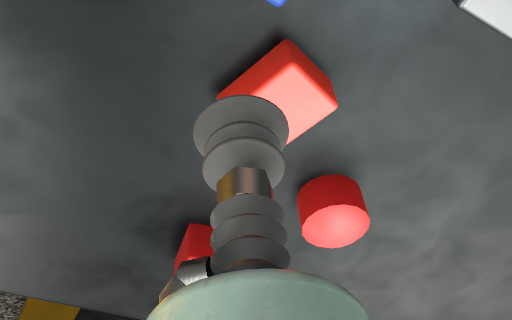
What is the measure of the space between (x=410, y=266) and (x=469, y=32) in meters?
0.211

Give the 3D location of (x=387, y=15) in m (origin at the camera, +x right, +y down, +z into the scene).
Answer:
(0.065, -0.071, 0.235)

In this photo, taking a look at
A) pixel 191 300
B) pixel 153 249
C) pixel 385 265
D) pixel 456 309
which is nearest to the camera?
pixel 191 300

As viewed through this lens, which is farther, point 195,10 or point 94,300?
point 94,300

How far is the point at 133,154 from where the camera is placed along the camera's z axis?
286 mm

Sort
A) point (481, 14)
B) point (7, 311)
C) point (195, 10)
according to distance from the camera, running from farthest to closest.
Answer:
1. point (7, 311)
2. point (195, 10)
3. point (481, 14)

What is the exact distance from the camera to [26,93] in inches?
9.91

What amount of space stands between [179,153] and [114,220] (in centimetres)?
7.7

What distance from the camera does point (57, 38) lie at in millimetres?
232

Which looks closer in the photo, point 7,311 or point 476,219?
point 476,219

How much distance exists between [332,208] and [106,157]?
14.0 centimetres

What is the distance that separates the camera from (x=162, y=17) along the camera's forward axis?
228 mm

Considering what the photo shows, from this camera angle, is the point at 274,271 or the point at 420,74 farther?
the point at 420,74

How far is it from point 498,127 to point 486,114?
0.015m

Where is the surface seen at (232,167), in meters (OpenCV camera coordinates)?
(-0.005, 0.002, 0.110)

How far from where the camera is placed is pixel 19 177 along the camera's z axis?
0.293 metres

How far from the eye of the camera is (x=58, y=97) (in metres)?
0.255

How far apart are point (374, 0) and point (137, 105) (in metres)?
0.134

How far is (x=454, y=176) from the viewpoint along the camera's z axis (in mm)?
319

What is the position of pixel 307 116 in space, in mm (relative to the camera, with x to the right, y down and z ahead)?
(26, -22, 242)

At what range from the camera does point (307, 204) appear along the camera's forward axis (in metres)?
0.303

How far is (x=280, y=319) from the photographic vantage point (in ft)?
0.215
